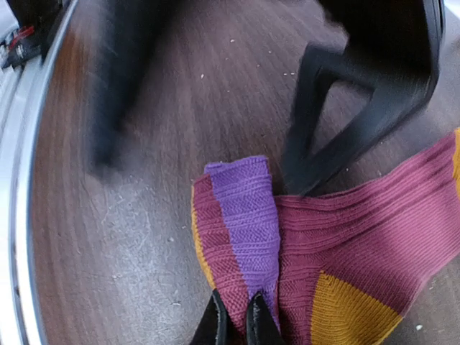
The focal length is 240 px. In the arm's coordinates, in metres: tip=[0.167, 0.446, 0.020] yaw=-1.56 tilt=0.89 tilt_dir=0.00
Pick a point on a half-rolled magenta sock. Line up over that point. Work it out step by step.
Half-rolled magenta sock: pixel (361, 248)
Spot straight below the gripper: (237, 301)
Gap right in the picture ≈ 0.063 m
Gap up in the picture ≈ 0.019 m
Picture right, in the arm's axes = (cos(yaw), sin(yaw)) = (cos(-1.56), sin(-1.56)) = (0.011, -1.000)
Picture up, in the arm's axes = (-sin(yaw), cos(yaw)) = (1.000, 0.011)
Move = gap right · picture right + gap up · picture up = 0.063 · (0.011, -1.000) + 0.019 · (1.000, 0.011) = (0.020, -0.063) m
Target = tip + move = (0.167, 0.446) + (0.020, -0.063) = (0.187, 0.383) m
Length of the move = √(0.020² + (-0.063)²) = 0.066 m
Already lined up (within 0.02 m)? 0.066 ≥ 0.02, so no
